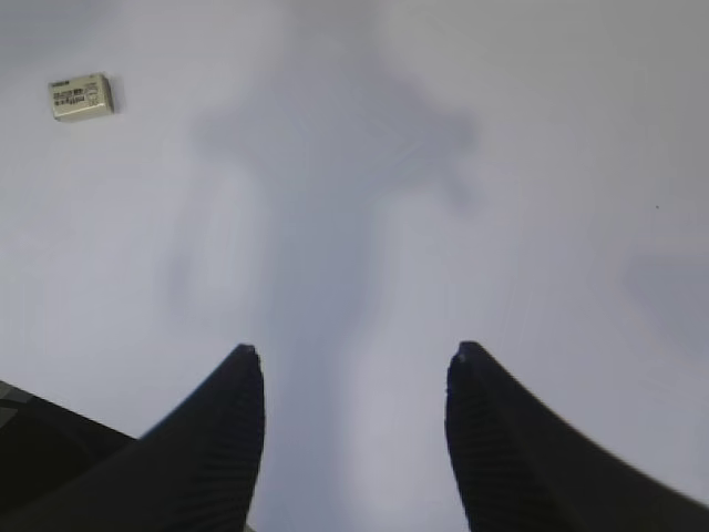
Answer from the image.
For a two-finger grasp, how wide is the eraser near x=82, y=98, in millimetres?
24 millimetres

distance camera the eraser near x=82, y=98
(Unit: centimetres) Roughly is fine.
33 centimetres

